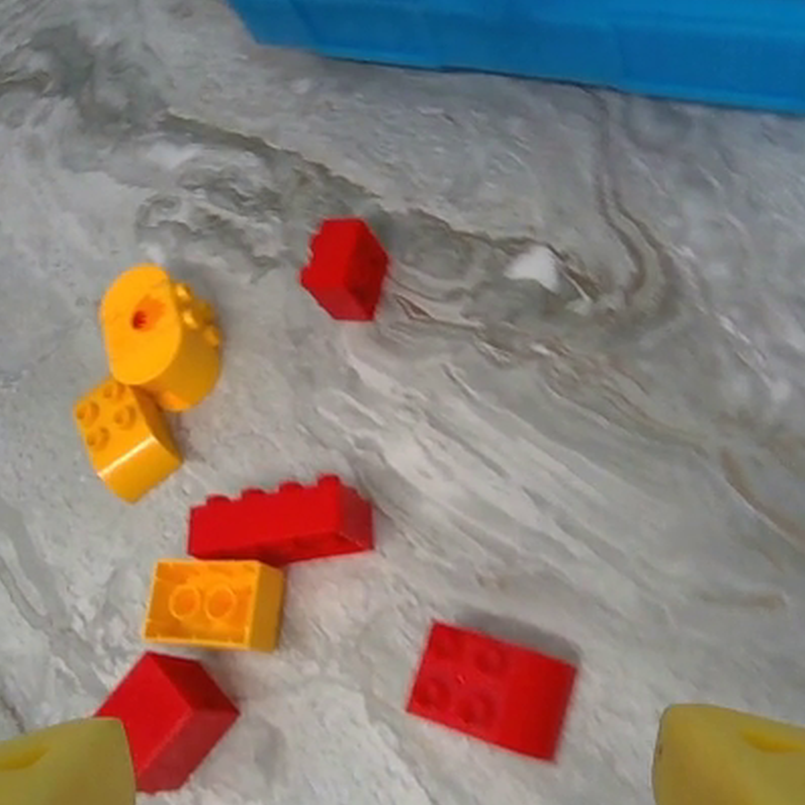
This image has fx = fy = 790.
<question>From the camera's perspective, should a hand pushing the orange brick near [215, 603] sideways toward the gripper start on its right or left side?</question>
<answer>left</answer>
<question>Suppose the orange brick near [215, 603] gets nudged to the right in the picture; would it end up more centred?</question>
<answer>yes</answer>
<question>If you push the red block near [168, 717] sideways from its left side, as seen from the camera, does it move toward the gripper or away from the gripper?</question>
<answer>toward the gripper</answer>
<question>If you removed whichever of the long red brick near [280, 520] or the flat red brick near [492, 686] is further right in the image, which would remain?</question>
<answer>the long red brick</answer>
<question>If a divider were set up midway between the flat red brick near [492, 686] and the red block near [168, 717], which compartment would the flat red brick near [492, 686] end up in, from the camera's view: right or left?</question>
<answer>right</answer>
